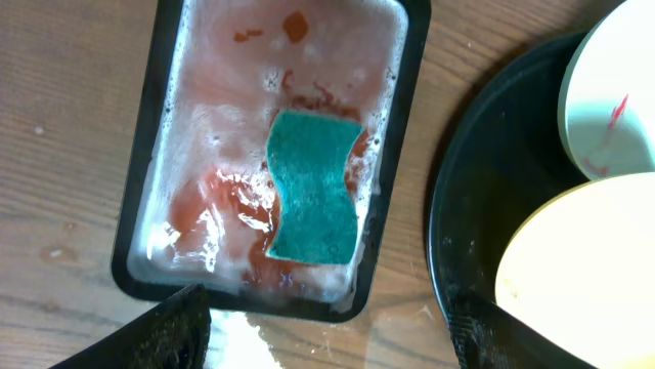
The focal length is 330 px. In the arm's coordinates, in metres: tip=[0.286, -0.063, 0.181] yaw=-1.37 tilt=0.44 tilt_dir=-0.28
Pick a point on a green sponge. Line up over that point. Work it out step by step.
Green sponge: pixel (312, 190)
Going straight down, the gripper lands at: (282, 211)
Offset right in the picture ≈ 0.024 m
Offset up in the picture ≈ 0.017 m
Picture right, in the arm's axes = (cos(yaw), sin(yaw)) = (cos(-1.37), sin(-1.37)) = (0.199, -0.980)
Picture up, in the arm's axes = (-sin(yaw), cos(yaw)) = (0.980, 0.199)
Move = offset right × picture right + offset up × picture up = 0.024 × (0.199, -0.980) + 0.017 × (0.980, 0.199) = (0.021, -0.020) m
Goal = tip + move = (0.286, -0.063) + (0.021, -0.020) = (0.307, -0.083) m
Length of the move = √(0.021² + (-0.020)²) = 0.029 m
Lined up to begin with (within 0.02 m)? 0.029 ≥ 0.02, so no
